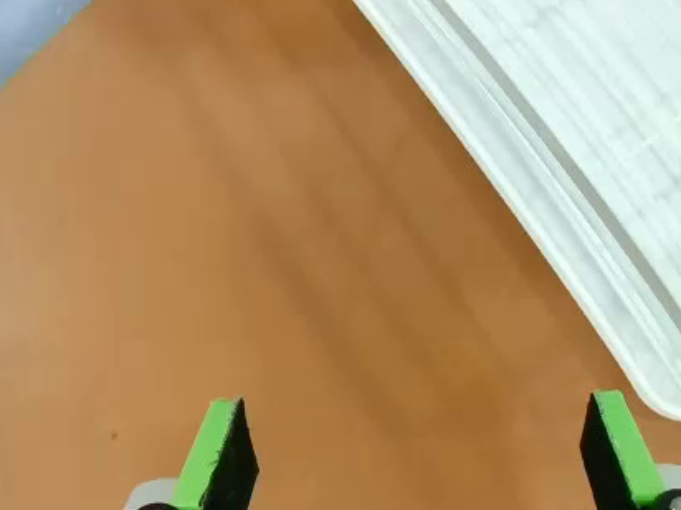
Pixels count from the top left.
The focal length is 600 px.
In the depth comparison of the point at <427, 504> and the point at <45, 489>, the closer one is the point at <427, 504>.
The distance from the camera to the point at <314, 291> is 30.6 cm.
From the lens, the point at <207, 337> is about 31.8 cm away.
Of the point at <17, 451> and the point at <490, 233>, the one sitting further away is the point at <17, 451>.
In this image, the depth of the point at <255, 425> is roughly 30.8 cm.
